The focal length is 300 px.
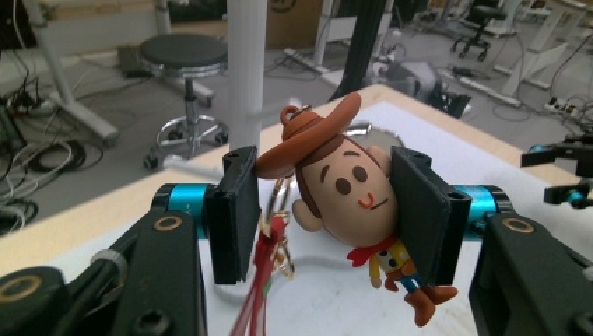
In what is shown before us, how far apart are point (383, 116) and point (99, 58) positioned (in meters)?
2.031

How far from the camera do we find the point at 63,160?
1.200 meters

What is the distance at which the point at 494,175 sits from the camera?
1.641 ft

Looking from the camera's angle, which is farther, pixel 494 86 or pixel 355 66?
pixel 494 86

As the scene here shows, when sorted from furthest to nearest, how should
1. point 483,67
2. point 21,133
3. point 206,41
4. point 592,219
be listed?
1. point 483,67
2. point 21,133
3. point 206,41
4. point 592,219

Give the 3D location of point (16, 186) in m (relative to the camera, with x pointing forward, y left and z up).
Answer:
(1.071, 0.995, -0.071)

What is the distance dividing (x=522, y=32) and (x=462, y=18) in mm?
719

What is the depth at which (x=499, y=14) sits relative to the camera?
3.018 m

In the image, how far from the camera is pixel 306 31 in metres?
2.546

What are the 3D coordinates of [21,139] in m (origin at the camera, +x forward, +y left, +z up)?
(1.241, 1.130, 0.115)

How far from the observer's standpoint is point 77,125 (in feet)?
4.563

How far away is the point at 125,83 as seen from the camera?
5.700 ft

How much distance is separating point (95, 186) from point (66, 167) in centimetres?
17.0

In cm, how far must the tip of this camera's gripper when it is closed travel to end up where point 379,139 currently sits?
25.8

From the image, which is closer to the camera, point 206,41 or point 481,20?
point 206,41

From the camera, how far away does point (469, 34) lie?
11.649ft

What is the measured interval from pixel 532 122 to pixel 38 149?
303.3 cm

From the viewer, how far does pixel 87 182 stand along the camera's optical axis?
113.4 centimetres

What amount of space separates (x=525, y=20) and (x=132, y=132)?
5013 mm

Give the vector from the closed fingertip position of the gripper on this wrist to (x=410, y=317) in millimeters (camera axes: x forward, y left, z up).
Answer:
(184, -103, -141)

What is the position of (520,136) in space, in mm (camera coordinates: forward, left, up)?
(2054, -1545, 209)

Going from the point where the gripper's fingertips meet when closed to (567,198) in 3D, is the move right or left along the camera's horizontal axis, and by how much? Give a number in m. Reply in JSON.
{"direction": "right", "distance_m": 0.301}

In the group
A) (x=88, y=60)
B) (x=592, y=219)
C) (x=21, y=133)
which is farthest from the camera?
(x=88, y=60)

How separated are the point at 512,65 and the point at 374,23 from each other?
2.740m

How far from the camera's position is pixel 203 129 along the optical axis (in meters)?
1.433

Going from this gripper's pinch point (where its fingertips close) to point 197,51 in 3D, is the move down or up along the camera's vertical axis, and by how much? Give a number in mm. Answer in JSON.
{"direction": "up", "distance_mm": 392}

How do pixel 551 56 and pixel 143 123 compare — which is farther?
pixel 551 56
